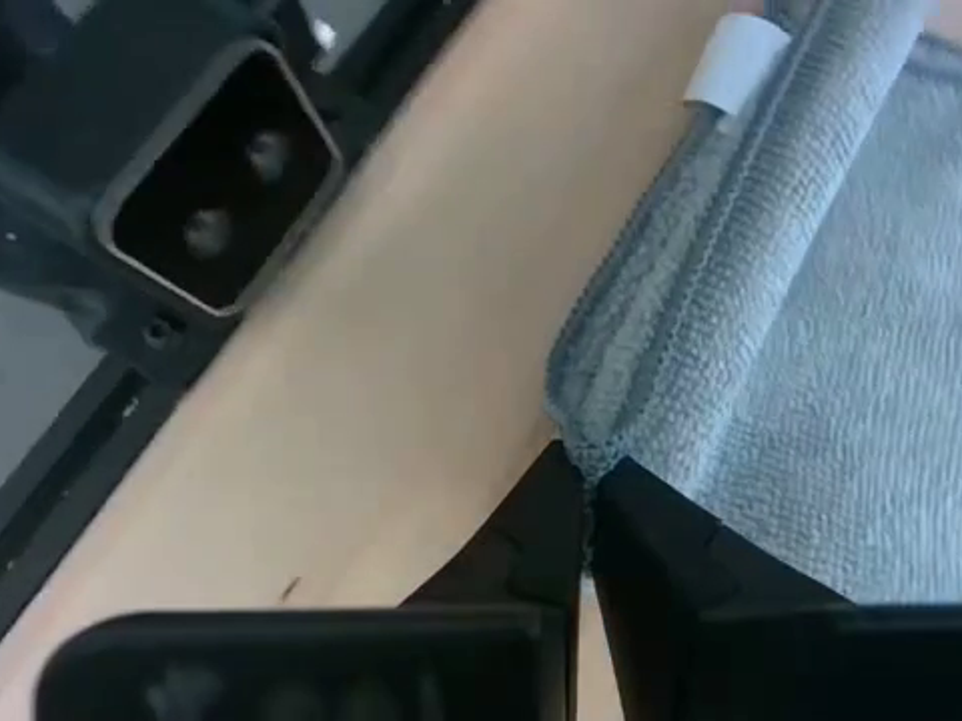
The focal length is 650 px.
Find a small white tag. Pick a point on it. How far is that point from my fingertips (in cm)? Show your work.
Where the fingertips would meet: at (602, 474), depth ≈ 10.9 cm
Small white tag: at (750, 41), depth ≈ 13.9 cm
Forward = object depth − fingertip depth = 13.9 − 10.9 = 3.0 cm
Right of the fingertips ≈ 3.5 cm
Down from the fingertips ≈ -8.8 cm
Total distance = √(forward² + right² + down²) = √(3.0² + 3.5² + (-8.8)²) = 9.9 cm
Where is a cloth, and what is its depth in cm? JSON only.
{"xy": [870, 339], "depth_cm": 13.9}
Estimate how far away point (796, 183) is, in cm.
12.9
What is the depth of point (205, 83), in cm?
9.3
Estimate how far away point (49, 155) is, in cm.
8.8
